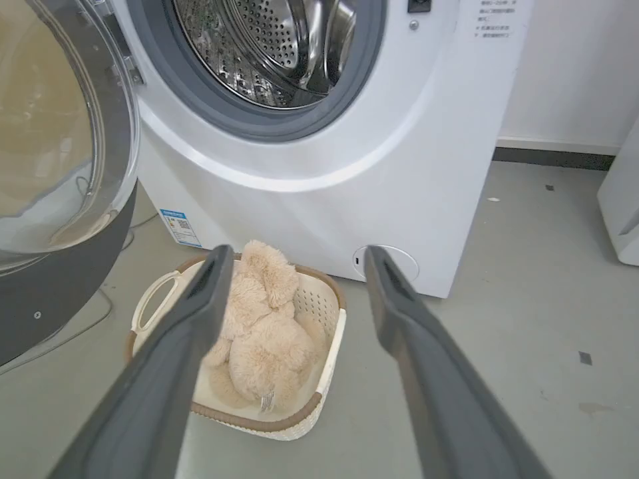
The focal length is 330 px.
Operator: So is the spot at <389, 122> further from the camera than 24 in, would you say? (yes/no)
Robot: No
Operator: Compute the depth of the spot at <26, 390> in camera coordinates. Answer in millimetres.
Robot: 570
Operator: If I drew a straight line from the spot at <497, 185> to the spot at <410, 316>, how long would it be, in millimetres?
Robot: 883
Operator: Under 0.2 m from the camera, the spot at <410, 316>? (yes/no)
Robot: Yes
